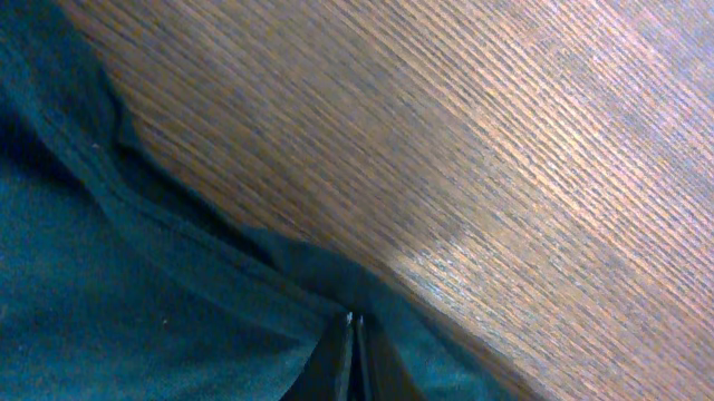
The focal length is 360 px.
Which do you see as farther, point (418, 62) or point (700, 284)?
point (700, 284)

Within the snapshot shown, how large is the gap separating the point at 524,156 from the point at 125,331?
0.408ft

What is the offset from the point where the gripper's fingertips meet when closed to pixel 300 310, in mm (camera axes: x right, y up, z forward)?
(-14, 4, 5)

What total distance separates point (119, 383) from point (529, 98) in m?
0.14

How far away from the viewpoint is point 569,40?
0.380 ft

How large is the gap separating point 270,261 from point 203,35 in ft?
0.20

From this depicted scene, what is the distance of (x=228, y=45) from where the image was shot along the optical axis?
95mm

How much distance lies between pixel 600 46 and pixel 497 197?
63mm

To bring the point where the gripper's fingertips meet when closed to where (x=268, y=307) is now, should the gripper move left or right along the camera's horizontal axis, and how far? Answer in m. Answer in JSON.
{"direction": "left", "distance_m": 0.023}

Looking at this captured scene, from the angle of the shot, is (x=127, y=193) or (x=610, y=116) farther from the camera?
(x=610, y=116)

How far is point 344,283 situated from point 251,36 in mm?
72

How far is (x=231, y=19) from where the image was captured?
95 millimetres

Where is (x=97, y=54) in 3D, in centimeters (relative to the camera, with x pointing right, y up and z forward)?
(-6.4, 3.6, 8.9)

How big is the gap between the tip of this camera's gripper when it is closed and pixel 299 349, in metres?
0.02

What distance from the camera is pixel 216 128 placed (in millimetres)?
95

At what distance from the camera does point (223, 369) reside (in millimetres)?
98

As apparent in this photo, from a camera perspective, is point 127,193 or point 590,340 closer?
point 127,193

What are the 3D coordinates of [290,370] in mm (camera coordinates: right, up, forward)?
(-18, -48, 101)

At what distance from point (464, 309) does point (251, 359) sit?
64 mm

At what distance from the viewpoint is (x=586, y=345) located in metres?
0.12

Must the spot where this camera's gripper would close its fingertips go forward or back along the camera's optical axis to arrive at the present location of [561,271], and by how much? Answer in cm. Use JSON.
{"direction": "forward", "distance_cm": 2.3}

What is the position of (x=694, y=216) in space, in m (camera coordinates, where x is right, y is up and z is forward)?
(0.121, -0.006, 0.128)

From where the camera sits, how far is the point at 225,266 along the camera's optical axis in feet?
0.32

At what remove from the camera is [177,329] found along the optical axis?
0.310 ft

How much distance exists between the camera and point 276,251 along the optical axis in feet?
0.32
